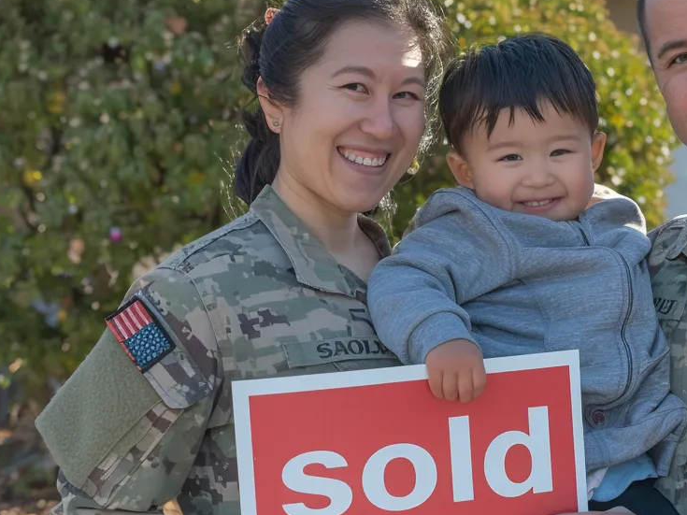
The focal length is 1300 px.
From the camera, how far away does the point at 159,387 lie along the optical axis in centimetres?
201

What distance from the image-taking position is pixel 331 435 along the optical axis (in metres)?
2.04

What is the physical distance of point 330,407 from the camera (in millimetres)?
2028

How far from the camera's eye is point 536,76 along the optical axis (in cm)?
240

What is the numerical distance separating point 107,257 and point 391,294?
3828 millimetres

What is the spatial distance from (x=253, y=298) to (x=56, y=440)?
371mm

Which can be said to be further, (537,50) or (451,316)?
(537,50)

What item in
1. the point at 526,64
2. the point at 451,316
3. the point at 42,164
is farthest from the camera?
the point at 42,164

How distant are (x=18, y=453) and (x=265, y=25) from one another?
468 cm

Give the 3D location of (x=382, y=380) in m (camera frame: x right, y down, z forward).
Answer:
(0.06, 0.19, 2.03)

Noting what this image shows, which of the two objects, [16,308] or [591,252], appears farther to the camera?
[16,308]

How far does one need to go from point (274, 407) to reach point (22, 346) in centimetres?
430

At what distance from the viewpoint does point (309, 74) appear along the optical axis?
2.26m

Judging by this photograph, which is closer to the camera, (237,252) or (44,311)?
(237,252)

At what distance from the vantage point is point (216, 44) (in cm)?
577

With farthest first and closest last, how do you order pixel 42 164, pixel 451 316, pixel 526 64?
pixel 42 164 → pixel 526 64 → pixel 451 316

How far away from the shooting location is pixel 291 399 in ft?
6.60

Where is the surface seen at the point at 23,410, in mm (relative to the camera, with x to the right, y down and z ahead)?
(-1733, 842, 7453)

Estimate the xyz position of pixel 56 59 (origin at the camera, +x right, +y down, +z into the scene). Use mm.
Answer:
(-1232, -862, 5892)

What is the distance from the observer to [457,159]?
259cm

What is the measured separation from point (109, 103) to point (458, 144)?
3.35 m

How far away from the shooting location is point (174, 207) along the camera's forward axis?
18.6 feet

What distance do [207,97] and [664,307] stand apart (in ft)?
12.1
